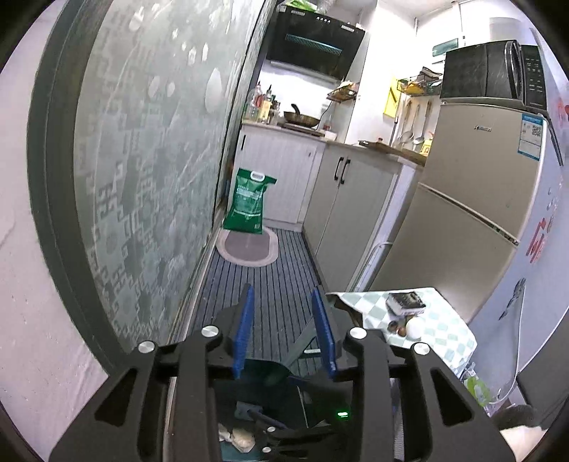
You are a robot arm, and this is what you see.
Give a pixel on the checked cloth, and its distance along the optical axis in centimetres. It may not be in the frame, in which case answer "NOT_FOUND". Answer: (x=430, y=327), 34.0cm
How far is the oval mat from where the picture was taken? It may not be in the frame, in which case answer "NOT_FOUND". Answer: approx. 131.7cm
